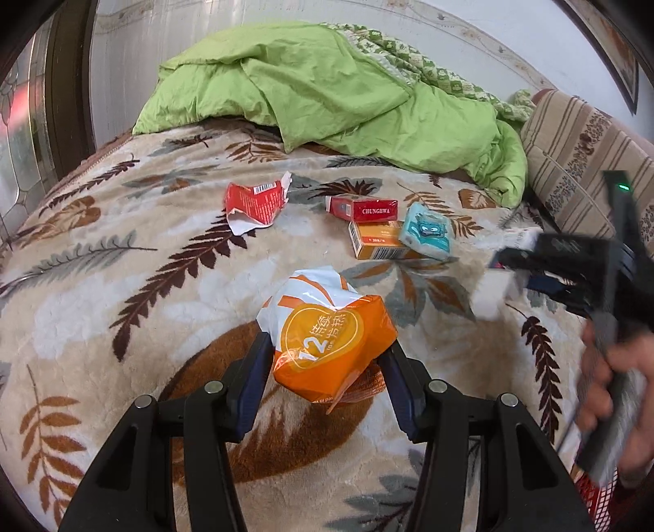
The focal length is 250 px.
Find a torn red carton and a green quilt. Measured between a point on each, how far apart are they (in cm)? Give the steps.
Torn red carton: pixel (250, 207), depth ≈ 26.8 cm
Green quilt: pixel (350, 89), depth ≈ 43.0 cm
Difference across the image ≈ 34.5 cm
Depth difference = 43.0 - 26.8 = 16.2 cm
Straight-line distance = √(difference across the image² + depth difference²) = √(34.5² + 16.2²) = 38.1 cm
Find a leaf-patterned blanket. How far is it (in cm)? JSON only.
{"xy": [130, 290], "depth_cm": 17.0}
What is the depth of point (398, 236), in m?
0.260
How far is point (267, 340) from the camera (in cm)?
10.5
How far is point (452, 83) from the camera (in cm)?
52.6
